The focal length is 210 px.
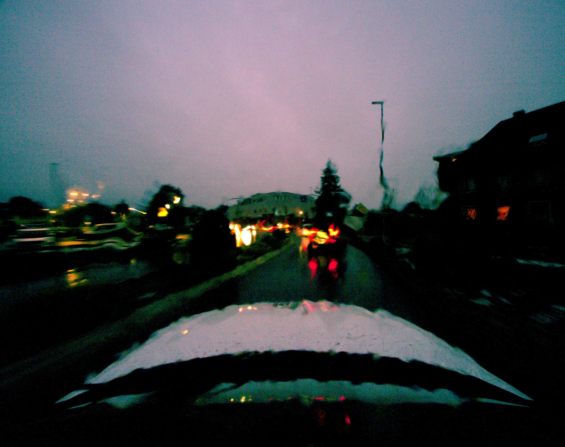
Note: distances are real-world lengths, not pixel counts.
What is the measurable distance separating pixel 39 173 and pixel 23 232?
710 mm

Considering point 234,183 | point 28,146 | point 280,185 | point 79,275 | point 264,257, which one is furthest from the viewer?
point 234,183

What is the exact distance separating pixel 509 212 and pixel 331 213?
17.5 m

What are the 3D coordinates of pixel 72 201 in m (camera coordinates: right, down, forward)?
(-2.66, -0.25, 2.62)

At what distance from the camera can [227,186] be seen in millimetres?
34446

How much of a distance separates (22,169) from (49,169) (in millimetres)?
207

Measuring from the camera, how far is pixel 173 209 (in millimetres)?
45504

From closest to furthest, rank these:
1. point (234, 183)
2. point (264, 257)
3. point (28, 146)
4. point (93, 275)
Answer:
point (28, 146) < point (93, 275) < point (264, 257) < point (234, 183)

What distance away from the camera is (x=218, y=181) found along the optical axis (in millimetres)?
33940

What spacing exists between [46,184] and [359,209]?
16272mm

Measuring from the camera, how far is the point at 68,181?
8.70ft

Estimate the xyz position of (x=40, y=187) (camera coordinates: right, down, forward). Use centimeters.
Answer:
(-292, -40, 251)

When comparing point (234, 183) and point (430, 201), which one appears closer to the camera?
point (430, 201)

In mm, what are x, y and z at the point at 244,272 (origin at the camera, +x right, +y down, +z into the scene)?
(-1375, 1612, 6863)

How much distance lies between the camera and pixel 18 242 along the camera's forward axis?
2.47 metres

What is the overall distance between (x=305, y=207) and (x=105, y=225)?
5091 cm

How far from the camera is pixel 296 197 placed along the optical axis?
65.7 m

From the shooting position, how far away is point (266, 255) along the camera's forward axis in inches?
374

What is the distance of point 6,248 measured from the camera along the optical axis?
242cm

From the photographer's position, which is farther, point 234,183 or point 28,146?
point 234,183

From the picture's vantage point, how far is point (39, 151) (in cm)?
254

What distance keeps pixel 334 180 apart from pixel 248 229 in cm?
2175

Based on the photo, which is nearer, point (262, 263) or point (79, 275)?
point (79, 275)
